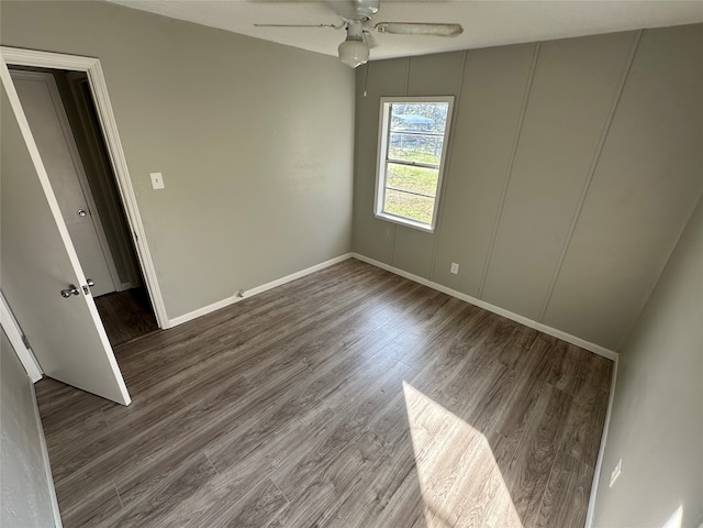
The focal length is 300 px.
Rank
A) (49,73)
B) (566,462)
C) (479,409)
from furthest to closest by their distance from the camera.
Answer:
1. (49,73)
2. (479,409)
3. (566,462)

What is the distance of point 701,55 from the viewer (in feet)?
6.04

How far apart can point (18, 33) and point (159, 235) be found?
1.38 metres

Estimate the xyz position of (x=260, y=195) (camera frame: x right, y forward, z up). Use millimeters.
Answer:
(-937, 3135, 710)

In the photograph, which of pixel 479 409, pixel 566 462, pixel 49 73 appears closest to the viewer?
pixel 566 462

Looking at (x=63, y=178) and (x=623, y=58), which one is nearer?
(x=623, y=58)

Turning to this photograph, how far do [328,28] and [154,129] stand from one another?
1.50m

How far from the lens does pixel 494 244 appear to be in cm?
304

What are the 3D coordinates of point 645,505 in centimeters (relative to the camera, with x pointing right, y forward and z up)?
(100, 104, -82)

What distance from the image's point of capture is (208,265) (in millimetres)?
2953

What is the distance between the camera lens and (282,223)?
346cm

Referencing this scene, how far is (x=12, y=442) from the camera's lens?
1.26 metres

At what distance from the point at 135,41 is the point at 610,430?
3975 millimetres

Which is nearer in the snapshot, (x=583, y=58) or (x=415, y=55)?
(x=583, y=58)

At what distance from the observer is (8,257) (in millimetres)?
1778

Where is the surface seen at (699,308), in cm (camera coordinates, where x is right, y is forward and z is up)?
(146, 127, -19)

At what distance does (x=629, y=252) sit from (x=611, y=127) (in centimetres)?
95

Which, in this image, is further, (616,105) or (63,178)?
(63,178)

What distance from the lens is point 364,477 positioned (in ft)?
5.55

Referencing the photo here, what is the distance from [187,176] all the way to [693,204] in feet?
12.2

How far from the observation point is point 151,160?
235 centimetres

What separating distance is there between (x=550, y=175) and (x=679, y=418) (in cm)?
206

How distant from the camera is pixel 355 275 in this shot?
396 cm
